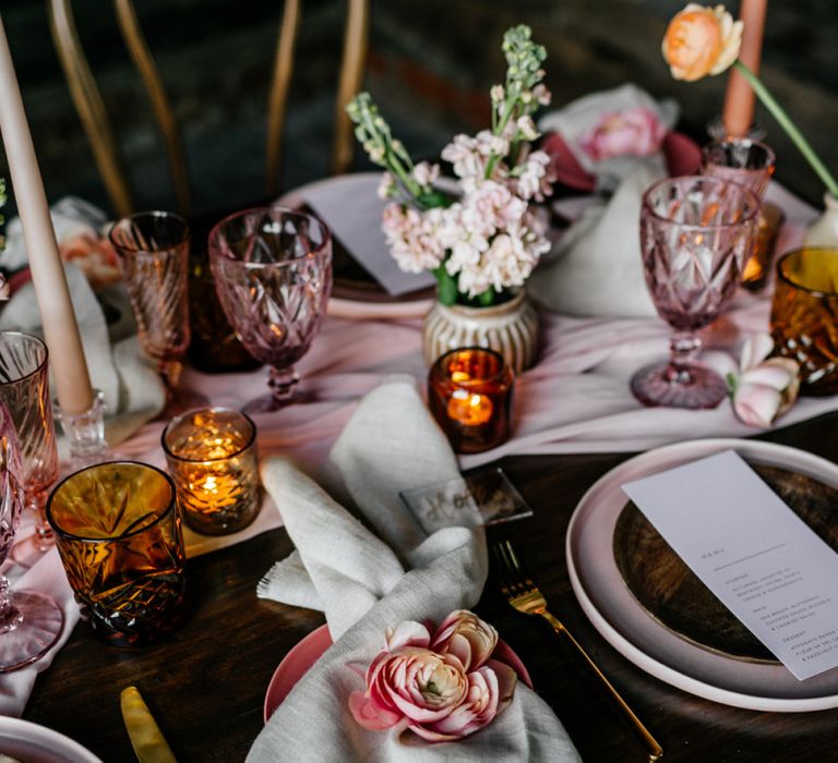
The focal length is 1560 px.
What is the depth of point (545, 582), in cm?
95.4
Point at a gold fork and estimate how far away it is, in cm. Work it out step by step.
Pixel: (537, 606)
Endpoints: (493, 547), (661, 754)
Span in the image = sqrt((661 - 493)^2 + (754 - 547)^2) = 267 px
True span: about 16.1 cm
Distance from the camera = focal length * true span / span in the image = 1560 * 16.1 / 267 = 94.1 cm
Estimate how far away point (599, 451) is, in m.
1.060
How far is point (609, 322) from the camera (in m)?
1.188
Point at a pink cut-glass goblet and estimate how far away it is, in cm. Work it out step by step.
Pixel: (692, 277)
Endpoints: (674, 406), (703, 177)
Span in the image = sqrt((703 - 674)^2 + (406 - 177)^2) = 231 px
True span: about 16.0 cm
Distance from the camera = focal length * true span / span in the image = 1560 * 16.0 / 231 = 108.1 cm
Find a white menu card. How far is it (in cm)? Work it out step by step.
Pixel: (362, 229)
Endpoints: (327, 182), (409, 291)
Span in the image = sqrt((409 - 327)^2 + (291 - 182)^2) = 136 px
True span: about 11.5 cm
Distance from the camera = focal length * true span / span in the image = 1560 * 11.5 / 136 = 131.9 cm
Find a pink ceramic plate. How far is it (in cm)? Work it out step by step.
Pixel: (322, 643)
Endpoints: (274, 671), (516, 656)
Span in the image = sqrt((516 - 274)^2 + (671 - 656)^2) = 242 px
True span: about 14.0 cm
Distance from the camera = focal length * true span / span in the image = 1560 * 14.0 / 242 = 90.2 cm
